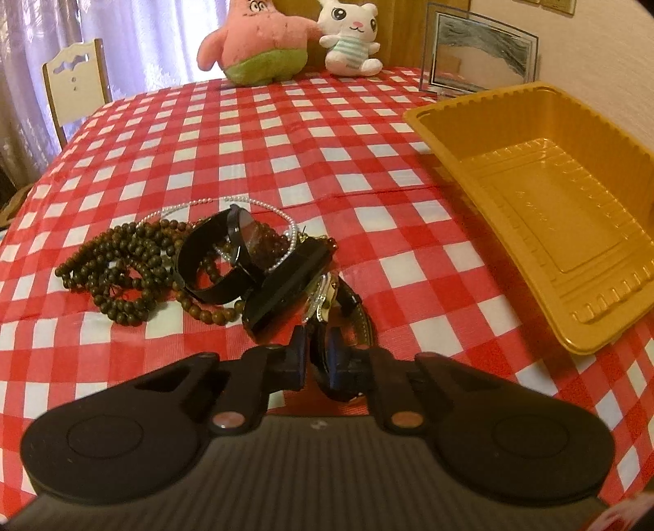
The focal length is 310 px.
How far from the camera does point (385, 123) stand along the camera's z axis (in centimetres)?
36.0

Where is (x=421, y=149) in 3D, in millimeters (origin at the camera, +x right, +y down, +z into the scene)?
(117, -123, 317)

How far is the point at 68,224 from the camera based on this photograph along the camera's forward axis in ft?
0.751

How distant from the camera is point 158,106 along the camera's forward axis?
426 millimetres

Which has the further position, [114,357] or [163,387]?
[114,357]

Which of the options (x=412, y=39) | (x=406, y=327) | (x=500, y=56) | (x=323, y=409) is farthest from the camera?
(x=412, y=39)

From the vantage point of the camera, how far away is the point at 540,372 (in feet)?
0.474

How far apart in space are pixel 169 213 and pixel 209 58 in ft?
1.105

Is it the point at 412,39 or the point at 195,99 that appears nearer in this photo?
the point at 195,99

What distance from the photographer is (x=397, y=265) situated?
20.4 cm

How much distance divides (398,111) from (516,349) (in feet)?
1.172

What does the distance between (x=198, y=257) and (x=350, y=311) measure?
107 millimetres

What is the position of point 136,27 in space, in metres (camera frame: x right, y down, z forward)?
(-0.801, -1.015, 0.862)

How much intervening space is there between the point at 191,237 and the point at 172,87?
50.0 cm

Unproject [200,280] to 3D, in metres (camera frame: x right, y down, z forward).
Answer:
(-0.079, 0.015, 0.192)

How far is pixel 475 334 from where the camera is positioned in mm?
166

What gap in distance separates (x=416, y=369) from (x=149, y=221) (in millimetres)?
238

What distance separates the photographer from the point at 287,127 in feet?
1.145

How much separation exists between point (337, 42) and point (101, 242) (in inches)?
19.33

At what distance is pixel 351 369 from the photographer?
9.4 cm

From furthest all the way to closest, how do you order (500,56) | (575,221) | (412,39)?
(412,39)
(500,56)
(575,221)

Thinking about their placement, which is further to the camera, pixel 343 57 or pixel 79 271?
pixel 343 57

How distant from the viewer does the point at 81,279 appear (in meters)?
0.176
